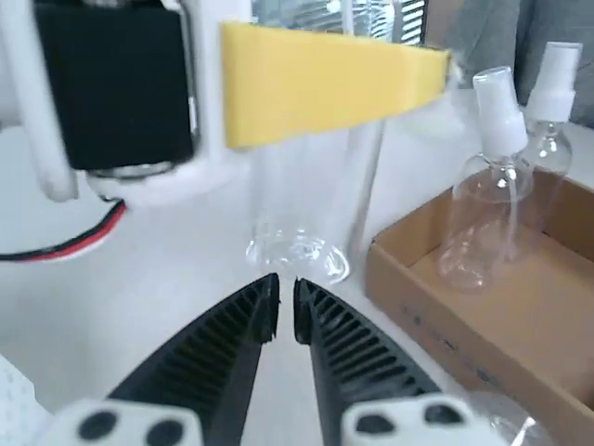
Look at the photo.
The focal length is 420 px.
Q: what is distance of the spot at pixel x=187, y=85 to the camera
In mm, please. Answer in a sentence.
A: Measured from the camera, the spot at pixel x=187, y=85 is 97 mm away.
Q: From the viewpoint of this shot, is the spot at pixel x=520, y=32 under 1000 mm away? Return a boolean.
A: true
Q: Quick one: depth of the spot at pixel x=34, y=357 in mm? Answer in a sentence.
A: Looking through the camera, the spot at pixel x=34, y=357 is about 270 mm away.
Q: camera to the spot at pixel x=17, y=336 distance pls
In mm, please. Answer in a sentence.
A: Along the camera's viewing axis, the spot at pixel x=17, y=336 is 281 mm out.
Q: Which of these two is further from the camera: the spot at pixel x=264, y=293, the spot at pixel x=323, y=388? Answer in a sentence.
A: Of the spot at pixel x=264, y=293 and the spot at pixel x=323, y=388, the one with the larger depth is the spot at pixel x=264, y=293.
